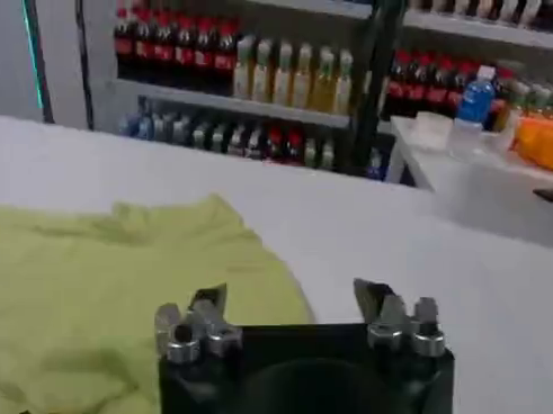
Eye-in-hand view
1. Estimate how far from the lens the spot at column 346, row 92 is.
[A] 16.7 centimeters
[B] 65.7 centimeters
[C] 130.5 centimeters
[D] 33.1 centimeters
C
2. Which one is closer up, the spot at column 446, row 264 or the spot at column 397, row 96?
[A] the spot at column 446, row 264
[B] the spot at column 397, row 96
A
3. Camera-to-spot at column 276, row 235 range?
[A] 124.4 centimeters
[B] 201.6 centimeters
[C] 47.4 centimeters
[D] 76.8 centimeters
C
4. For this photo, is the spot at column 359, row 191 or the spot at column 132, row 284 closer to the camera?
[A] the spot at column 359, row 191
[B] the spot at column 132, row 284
B
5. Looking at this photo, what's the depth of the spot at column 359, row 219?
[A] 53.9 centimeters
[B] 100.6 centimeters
A
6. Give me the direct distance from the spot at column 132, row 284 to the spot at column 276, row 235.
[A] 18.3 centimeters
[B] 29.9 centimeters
A
